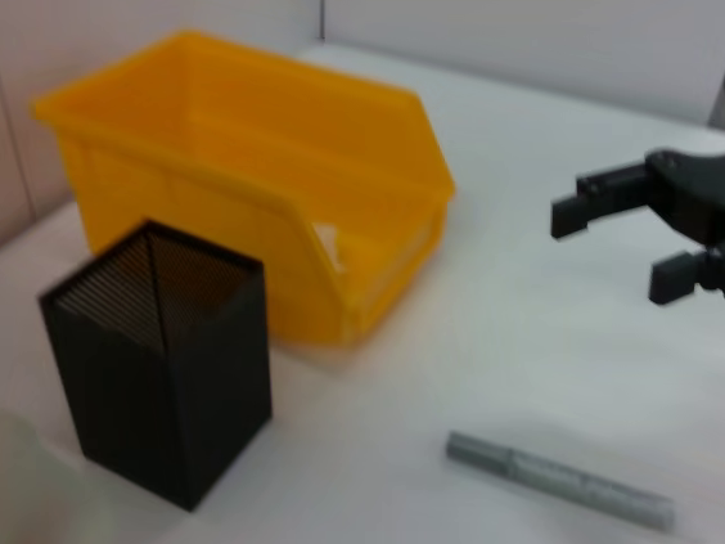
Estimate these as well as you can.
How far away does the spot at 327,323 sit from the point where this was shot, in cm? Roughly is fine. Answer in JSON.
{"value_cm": 44}
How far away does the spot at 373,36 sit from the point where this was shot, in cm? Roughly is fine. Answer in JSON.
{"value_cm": 82}
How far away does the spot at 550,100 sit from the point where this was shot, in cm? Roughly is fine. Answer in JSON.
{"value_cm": 75}
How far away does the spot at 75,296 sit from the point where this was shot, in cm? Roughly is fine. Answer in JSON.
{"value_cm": 36}
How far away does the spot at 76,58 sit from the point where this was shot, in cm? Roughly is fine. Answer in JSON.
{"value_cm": 56}
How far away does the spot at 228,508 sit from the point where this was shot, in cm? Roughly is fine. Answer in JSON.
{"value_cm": 38}
